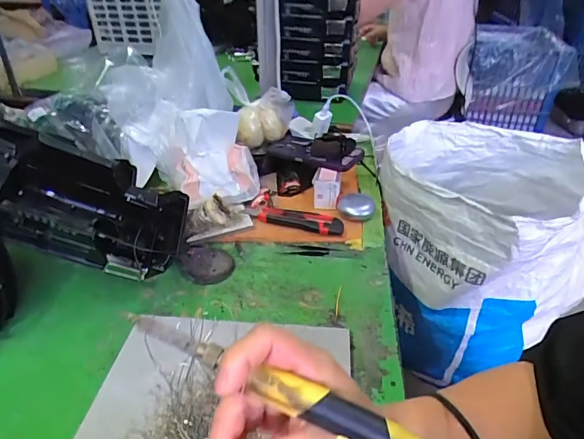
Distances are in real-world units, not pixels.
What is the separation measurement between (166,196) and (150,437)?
31.4 centimetres

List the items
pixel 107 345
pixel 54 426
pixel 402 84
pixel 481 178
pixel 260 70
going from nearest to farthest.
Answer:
pixel 54 426 → pixel 107 345 → pixel 481 178 → pixel 260 70 → pixel 402 84

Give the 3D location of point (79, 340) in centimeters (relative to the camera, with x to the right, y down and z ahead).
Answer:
(-25.4, 14.4, 50.9)

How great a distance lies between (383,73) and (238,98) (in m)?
1.053

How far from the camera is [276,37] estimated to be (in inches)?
40.91

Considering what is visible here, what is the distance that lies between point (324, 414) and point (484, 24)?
2478 mm

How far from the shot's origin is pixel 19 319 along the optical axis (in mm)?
542

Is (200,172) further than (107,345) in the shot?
Yes

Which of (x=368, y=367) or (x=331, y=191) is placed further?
(x=331, y=191)

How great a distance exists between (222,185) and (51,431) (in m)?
0.426

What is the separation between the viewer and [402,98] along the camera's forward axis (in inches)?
63.60

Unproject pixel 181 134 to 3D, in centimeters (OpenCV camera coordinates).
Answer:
(-18.5, -14.3, 71.9)

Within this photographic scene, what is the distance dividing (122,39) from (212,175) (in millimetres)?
1536

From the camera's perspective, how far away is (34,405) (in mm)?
434

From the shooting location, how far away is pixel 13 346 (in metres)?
0.503

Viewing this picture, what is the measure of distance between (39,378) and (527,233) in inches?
24.50

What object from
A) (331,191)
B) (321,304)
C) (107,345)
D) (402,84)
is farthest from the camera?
(402,84)

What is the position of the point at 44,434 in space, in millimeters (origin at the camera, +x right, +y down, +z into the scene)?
(-243, 211, 419)

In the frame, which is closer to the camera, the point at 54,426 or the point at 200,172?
the point at 54,426

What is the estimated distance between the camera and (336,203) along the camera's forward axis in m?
0.714

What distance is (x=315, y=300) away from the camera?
0.557 m

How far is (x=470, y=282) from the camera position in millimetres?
664

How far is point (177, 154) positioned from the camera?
77.0 centimetres
